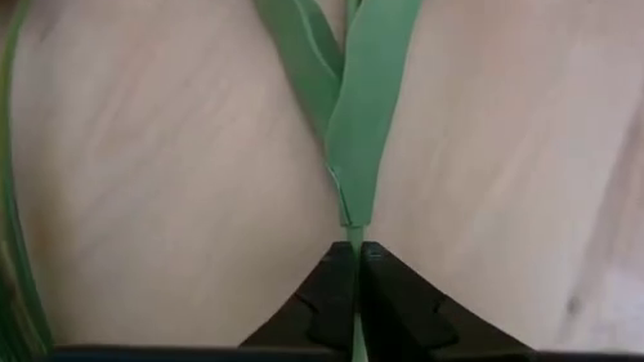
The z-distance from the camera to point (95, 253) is 10.0 cm.
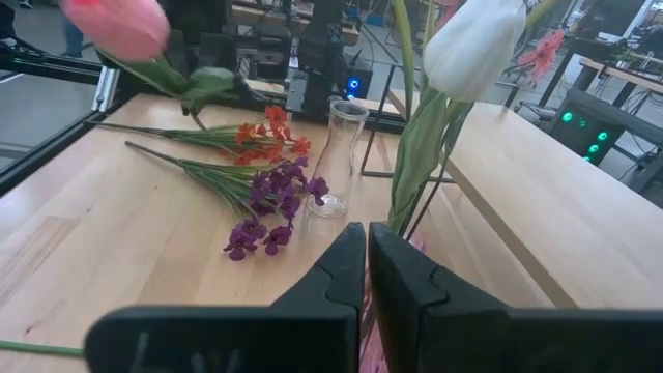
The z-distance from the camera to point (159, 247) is 34.5 cm.
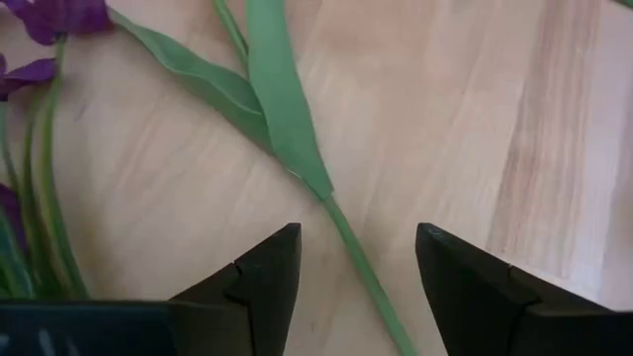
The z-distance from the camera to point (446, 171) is 12.6 cm.
